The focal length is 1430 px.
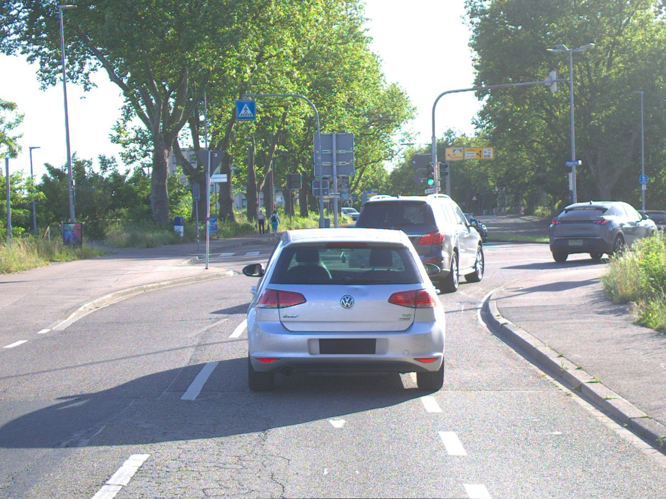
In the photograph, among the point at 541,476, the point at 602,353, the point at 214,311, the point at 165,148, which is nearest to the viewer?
the point at 541,476

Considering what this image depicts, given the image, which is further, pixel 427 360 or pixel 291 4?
pixel 291 4

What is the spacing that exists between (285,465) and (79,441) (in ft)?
6.14

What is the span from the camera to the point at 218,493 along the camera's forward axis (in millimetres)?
8087

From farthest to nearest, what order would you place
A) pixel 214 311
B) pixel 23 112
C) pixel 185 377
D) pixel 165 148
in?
pixel 165 148
pixel 23 112
pixel 214 311
pixel 185 377

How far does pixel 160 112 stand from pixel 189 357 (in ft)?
191

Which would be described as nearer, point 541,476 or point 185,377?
point 541,476

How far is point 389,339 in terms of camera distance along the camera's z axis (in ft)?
38.8

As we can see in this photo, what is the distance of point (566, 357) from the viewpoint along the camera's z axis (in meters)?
15.0

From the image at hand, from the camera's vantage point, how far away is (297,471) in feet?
28.7

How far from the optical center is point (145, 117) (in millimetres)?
73325

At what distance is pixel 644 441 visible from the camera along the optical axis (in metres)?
10.2

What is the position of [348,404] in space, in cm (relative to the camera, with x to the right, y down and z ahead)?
(13, 129, 1191)

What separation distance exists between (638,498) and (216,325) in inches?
497

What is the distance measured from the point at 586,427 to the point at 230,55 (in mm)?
55850

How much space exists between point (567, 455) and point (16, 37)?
226ft

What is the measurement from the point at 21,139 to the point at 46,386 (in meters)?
35.2

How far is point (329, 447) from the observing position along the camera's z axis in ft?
32.1

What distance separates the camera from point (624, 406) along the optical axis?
11.7 metres

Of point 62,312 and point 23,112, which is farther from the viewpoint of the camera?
point 23,112

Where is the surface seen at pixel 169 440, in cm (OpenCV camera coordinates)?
(-115, 134, 1003)

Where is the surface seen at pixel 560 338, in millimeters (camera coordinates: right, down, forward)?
(2699, 1052, 16870)

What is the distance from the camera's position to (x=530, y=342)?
16.9m
